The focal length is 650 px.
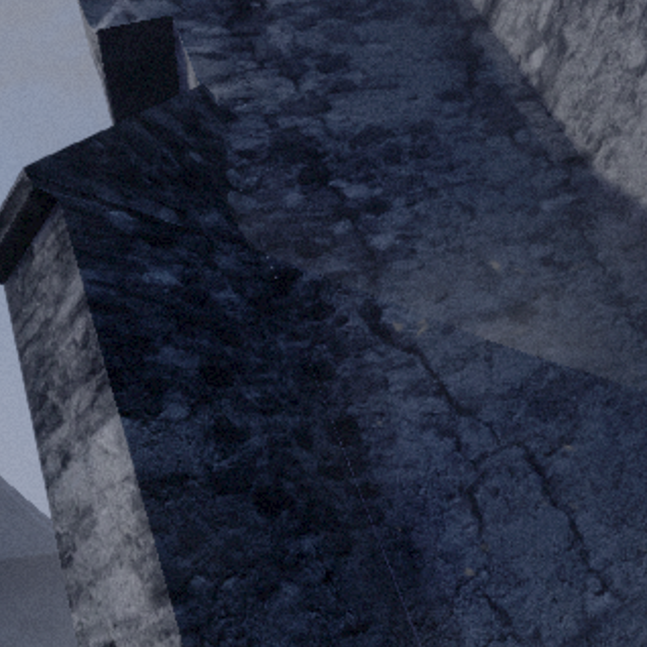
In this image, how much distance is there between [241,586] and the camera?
235cm

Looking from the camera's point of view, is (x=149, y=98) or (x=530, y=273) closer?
(x=530, y=273)

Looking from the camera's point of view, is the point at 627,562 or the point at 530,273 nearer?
the point at 627,562

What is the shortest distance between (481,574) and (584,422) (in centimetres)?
107

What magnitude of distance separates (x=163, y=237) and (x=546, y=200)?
99.5 inches

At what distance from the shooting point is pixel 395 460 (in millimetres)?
3239

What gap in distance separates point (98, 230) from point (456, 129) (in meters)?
2.68

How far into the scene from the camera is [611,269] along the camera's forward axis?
405 cm

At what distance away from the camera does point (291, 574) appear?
255 cm

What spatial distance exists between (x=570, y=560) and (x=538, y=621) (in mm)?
352

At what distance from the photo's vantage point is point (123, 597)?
2.31 metres

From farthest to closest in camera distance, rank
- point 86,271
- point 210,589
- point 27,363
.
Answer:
point 27,363 > point 86,271 > point 210,589

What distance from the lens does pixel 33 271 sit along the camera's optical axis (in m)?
3.09

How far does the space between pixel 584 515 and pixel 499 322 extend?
1.19m

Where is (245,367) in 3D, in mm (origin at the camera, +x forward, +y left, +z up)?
(3108, 357, -216)

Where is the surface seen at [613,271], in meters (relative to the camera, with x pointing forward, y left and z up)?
(4.05, -1.87, 0.32)

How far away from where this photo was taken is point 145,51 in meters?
4.98

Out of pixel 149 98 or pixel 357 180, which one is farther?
pixel 149 98

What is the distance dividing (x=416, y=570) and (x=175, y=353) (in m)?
1.48

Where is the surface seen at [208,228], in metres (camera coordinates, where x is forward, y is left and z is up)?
(3.63, 0.61, 0.50)

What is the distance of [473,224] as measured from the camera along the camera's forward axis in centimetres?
415

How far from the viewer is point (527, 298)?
153 inches

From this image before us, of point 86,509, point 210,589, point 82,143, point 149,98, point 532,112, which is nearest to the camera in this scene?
point 210,589
